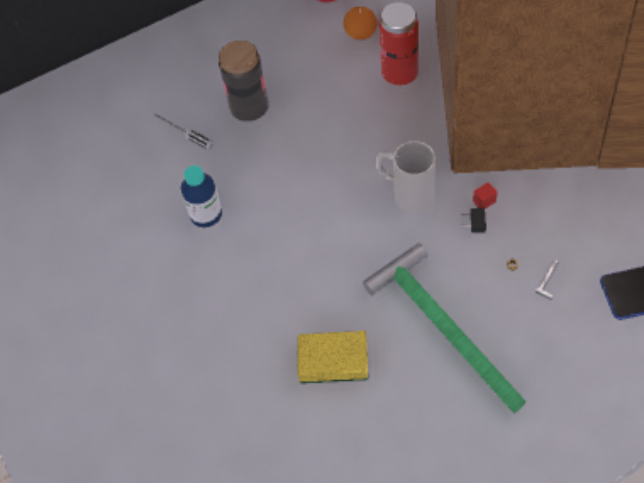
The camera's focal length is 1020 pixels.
* **shallower of the surface at (504,2) and the surface at (609,146):** the surface at (504,2)
* **line length the bottle at (200,197) to the jar at (399,43):** 1.4 ft
* **lens-to-jar at (399,43) distance:** 5.6 ft
* **the surface at (499,385) depth value:** 4.9 ft
* **the surface at (363,336) distance from viewpoint:** 5.0 ft
